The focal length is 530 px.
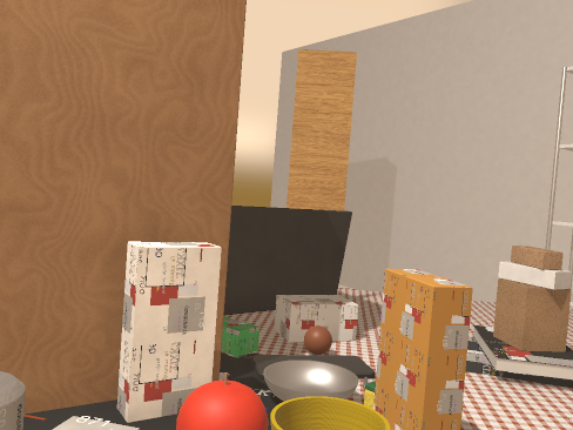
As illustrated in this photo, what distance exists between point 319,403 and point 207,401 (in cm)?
9.7

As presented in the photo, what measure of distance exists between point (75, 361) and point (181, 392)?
0.377 feet

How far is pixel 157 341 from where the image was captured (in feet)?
1.78

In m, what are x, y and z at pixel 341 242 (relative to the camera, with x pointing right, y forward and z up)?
(0.118, 1.145, -0.059)

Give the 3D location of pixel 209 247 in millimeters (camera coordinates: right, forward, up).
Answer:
(-81, 566, -34)

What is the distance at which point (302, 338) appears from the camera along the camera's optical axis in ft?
2.83

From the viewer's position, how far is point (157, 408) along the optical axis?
550 millimetres

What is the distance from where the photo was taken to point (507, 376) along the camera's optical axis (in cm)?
75.8

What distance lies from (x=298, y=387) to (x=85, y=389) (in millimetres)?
244

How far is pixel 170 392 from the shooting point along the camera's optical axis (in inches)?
21.89

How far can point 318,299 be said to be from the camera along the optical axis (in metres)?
0.91

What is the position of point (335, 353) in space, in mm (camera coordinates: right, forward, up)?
(75, 818, -211)

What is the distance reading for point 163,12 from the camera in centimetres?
58.2

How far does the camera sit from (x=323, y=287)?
114.5 centimetres

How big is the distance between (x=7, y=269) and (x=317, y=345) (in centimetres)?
43.3

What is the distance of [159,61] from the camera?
22.97 inches
